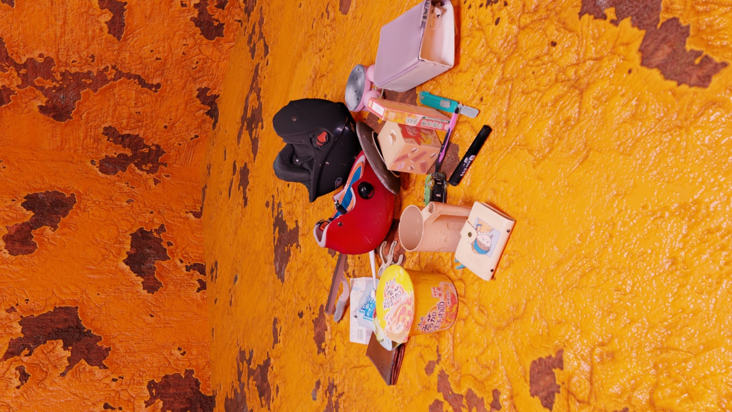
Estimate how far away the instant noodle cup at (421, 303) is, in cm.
98.7
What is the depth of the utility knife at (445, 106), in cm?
104.2
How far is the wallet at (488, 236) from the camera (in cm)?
89.4
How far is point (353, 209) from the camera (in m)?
1.117
